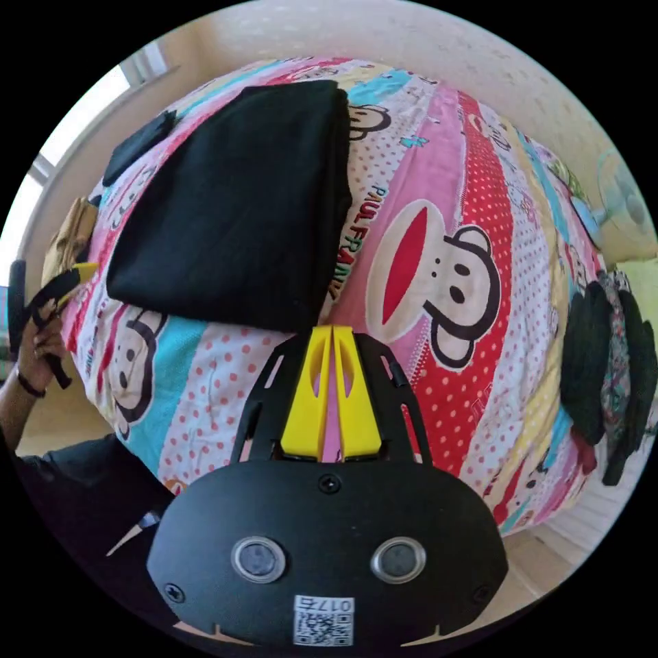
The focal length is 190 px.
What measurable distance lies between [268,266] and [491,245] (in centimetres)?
26.3

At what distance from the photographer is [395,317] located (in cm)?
16.7

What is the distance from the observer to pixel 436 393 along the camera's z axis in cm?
15.6

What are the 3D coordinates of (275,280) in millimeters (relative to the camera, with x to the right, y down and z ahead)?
(-44, -45, 150)

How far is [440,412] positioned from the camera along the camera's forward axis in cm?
15.3

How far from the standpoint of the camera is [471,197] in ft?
0.601

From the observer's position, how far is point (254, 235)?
14.2 centimetres

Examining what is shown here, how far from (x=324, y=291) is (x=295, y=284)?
30 mm

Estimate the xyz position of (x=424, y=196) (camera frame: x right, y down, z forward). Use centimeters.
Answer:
(11.9, -17.2, 18.3)

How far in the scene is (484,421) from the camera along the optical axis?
0.149 meters

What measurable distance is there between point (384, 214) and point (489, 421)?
254 millimetres

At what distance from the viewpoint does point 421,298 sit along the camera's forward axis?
0.554ft

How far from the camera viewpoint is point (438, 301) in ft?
0.551

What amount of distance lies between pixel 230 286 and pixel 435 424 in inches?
8.74

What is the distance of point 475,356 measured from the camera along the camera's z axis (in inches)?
6.32

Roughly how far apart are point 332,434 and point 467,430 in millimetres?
139

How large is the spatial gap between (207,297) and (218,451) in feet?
0.470

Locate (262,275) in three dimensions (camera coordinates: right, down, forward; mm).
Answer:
(-55, -49, 148)
